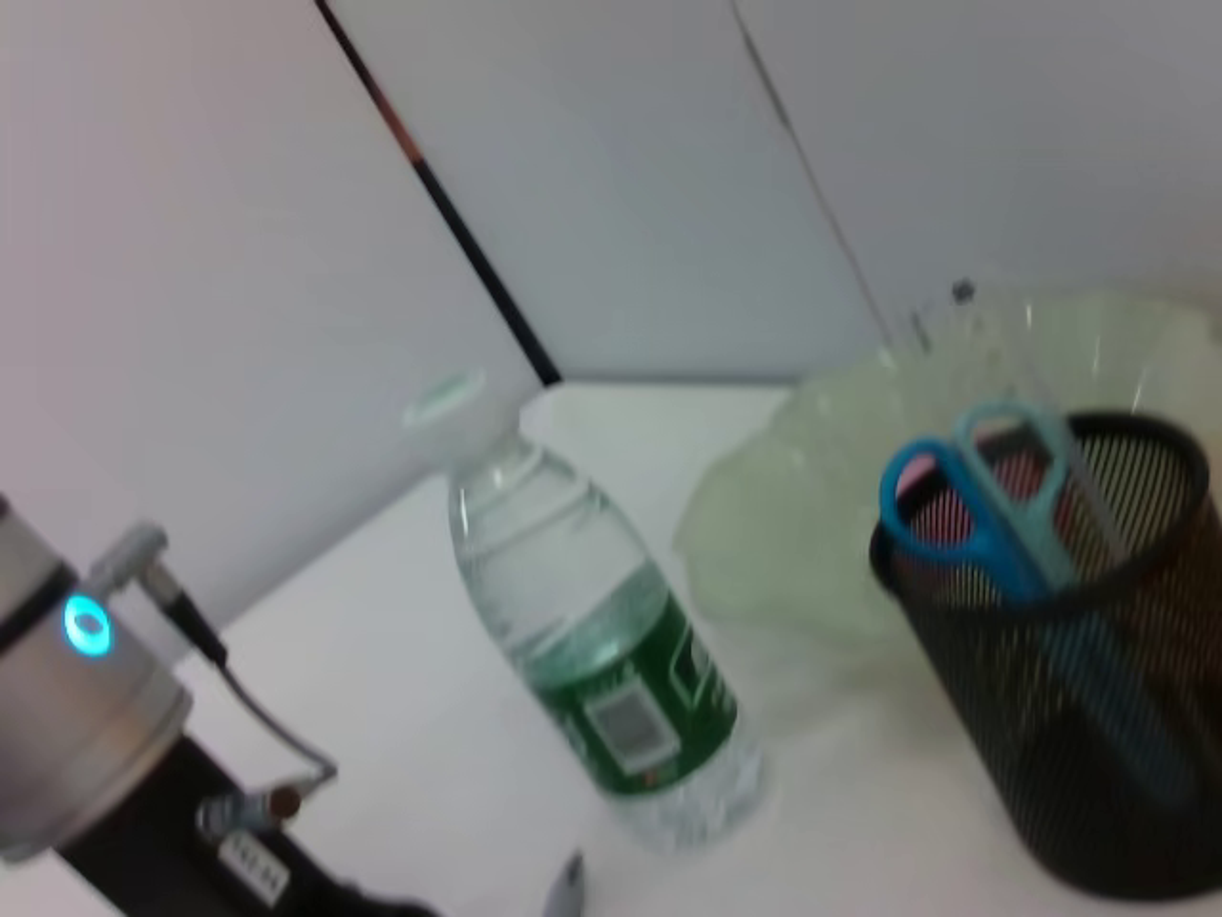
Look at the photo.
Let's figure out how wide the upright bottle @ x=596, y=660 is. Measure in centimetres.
5.7 centimetres.

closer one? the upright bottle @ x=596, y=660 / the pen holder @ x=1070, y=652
The pen holder.

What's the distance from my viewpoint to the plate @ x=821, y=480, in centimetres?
52.2 centimetres.

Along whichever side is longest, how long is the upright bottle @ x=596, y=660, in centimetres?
17.8 centimetres.

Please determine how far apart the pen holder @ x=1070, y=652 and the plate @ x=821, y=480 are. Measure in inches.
10.1 inches.

